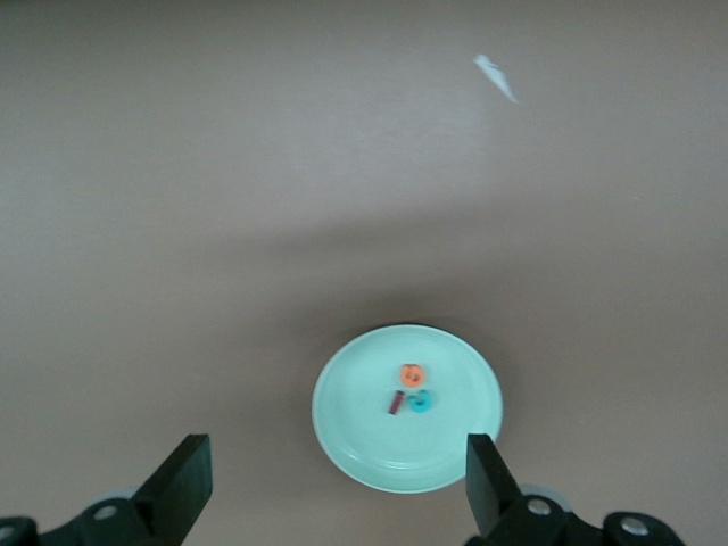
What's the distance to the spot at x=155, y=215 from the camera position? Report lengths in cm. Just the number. 44.7
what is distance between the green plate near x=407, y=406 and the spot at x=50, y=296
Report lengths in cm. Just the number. 40.3
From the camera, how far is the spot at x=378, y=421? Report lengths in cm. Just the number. 48.7
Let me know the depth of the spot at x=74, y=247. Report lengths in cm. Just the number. 45.6
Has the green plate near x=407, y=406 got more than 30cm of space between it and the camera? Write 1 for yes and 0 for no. 1
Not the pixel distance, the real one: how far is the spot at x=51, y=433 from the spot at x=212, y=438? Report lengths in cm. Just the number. 18.8
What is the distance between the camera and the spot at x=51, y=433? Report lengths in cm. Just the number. 50.6
